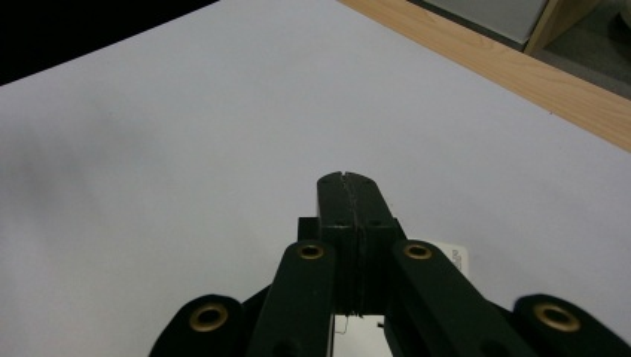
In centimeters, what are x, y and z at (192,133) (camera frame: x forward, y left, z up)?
(29.3, 11.1, 4.1)

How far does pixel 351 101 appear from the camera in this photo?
306 mm

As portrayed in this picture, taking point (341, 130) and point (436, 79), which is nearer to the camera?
point (341, 130)

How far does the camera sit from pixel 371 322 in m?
0.169

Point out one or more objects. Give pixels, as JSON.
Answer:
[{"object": "power strip", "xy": [454, 258]}]

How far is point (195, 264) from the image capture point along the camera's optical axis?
0.219 meters

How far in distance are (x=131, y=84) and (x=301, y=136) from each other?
0.202 meters

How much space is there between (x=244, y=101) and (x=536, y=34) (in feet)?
4.546

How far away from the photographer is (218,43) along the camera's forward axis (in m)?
0.379

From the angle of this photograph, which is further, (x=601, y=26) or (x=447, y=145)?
(x=601, y=26)

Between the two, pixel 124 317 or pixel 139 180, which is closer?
pixel 124 317

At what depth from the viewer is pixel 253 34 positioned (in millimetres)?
386

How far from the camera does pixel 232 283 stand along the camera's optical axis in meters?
0.210

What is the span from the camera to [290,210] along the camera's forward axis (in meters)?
0.240

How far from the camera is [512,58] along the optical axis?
1.183 feet

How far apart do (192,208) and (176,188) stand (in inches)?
1.06

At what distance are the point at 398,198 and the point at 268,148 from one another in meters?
0.115

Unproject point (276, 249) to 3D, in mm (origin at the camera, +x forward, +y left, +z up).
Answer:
(222, 27, -49)
